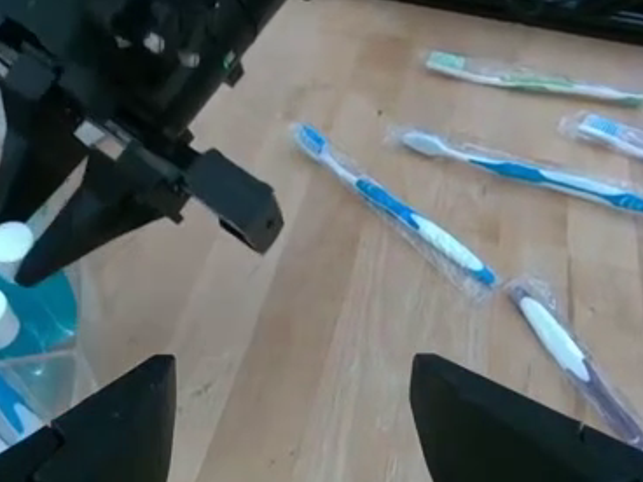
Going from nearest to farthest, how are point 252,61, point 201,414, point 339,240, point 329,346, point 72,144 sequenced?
point 72,144 < point 201,414 < point 329,346 < point 339,240 < point 252,61

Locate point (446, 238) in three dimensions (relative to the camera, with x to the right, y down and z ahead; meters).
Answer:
(0.083, -0.001, 0.404)

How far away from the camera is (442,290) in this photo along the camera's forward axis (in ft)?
1.25

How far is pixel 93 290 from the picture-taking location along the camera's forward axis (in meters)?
0.35

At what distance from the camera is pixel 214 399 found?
31.2cm

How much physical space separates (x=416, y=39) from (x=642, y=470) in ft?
1.83

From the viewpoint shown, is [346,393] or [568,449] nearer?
[568,449]

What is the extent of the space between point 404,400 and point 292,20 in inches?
16.01

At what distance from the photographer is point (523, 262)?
1.335 ft

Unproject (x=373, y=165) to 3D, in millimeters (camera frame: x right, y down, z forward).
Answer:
(38, -58, 453)

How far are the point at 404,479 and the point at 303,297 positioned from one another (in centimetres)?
12.4

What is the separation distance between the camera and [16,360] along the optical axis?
0.24 metres

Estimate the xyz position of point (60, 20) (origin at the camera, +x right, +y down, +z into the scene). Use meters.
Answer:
(-0.093, -0.079, 0.194)

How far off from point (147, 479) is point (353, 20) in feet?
1.87

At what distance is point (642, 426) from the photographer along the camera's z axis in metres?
0.34

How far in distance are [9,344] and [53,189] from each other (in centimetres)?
7.8

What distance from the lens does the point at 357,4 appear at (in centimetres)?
60.9

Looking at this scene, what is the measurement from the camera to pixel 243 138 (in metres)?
0.46

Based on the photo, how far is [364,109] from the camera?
1.632 feet

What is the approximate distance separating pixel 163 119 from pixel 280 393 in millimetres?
169

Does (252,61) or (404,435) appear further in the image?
(252,61)

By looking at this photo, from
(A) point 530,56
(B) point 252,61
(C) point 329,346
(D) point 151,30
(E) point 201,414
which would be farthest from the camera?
(A) point 530,56
